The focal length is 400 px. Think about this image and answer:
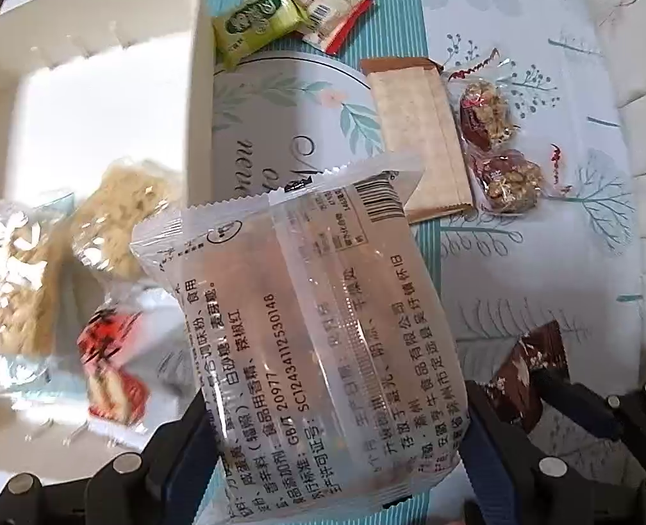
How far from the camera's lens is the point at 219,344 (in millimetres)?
96

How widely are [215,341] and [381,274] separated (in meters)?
0.046

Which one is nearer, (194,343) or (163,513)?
(163,513)

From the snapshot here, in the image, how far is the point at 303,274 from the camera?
10.2cm

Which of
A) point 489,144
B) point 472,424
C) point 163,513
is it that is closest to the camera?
point 163,513

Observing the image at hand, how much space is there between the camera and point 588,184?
0.289 metres

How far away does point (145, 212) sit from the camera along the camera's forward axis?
0.234 meters

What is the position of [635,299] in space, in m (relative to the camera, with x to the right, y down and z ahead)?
(0.294, 0.030, 0.286)

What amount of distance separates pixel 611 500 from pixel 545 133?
0.310m

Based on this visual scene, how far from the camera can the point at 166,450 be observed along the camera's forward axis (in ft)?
0.260

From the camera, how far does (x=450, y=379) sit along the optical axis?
0.316ft

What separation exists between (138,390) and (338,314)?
153mm

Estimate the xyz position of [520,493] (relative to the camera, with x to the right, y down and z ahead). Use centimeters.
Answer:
(4.0, 4.6, 6.3)

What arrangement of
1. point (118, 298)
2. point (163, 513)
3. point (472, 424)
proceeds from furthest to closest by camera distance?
point (118, 298) → point (472, 424) → point (163, 513)

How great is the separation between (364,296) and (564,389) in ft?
0.466

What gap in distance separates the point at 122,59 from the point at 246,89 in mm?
114

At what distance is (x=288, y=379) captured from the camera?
93 mm

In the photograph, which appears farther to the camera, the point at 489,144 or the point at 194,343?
the point at 489,144

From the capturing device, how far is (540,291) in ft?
0.914

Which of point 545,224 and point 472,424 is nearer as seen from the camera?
point 472,424

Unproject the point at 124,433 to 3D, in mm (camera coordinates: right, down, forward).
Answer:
(-128, 107, 213)

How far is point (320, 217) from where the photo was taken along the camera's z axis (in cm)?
10.9

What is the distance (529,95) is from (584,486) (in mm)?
326
